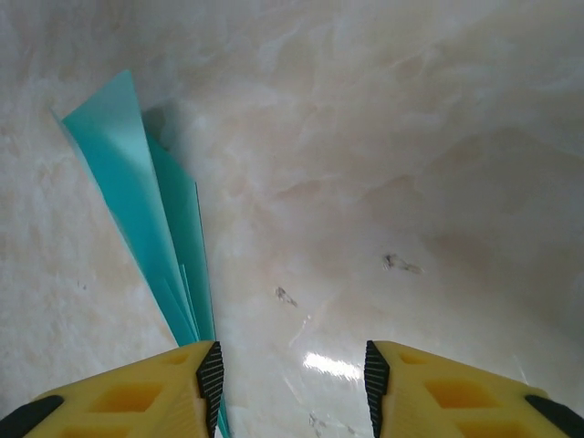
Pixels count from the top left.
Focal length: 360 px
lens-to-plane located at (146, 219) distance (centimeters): 18.7
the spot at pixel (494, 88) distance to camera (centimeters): 11.0
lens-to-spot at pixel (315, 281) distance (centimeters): 14.9
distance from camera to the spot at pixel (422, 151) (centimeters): 12.2
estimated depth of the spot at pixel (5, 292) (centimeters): 35.2
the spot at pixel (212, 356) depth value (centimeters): 8.7
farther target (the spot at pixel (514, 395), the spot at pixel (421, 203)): spot at pixel (421, 203)
